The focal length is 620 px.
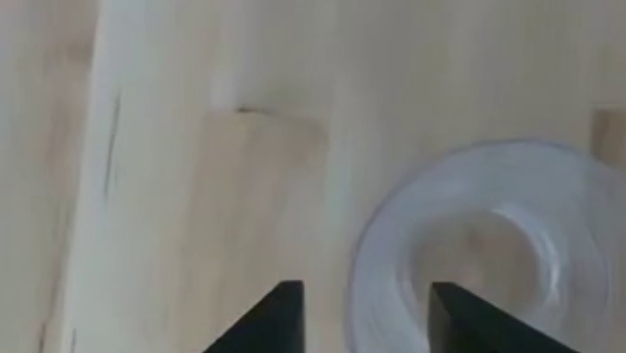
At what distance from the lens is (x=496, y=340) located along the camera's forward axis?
0.08 meters

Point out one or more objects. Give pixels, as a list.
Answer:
- clear glass [527,298]

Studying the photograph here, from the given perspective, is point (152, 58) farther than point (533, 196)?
Yes

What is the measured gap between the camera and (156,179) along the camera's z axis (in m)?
0.23

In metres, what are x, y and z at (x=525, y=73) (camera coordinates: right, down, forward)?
(0.072, -0.034, 0.210)

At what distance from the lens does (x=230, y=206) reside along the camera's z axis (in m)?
0.22

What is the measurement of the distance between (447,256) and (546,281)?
1.33 inches

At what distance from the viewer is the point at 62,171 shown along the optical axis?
0.23 meters

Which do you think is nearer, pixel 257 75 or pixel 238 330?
pixel 238 330

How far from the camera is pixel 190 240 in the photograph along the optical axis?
0.732 feet

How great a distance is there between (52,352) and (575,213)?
0.630 ft

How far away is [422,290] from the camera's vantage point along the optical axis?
0.21 metres

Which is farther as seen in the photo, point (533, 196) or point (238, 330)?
point (533, 196)

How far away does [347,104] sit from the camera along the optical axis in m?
0.22

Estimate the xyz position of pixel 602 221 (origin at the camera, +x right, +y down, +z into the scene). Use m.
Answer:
(0.096, 0.015, 0.204)

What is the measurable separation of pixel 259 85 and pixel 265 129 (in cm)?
1.6

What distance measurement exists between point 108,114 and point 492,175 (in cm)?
13.9

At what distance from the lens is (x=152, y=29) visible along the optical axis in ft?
0.75
